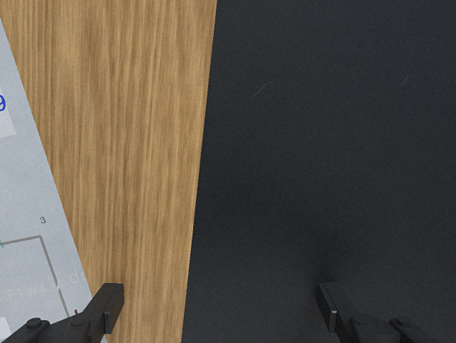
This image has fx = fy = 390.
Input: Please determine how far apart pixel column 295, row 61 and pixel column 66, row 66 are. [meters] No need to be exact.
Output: 0.08 meters
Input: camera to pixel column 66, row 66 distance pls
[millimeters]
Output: 142 millimeters
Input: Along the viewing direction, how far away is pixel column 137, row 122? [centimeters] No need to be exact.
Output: 15 centimeters
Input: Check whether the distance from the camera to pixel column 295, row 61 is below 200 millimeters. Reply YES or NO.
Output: YES
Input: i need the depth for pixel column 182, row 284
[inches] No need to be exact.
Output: 6 inches
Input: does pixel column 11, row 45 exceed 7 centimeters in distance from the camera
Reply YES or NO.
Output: YES
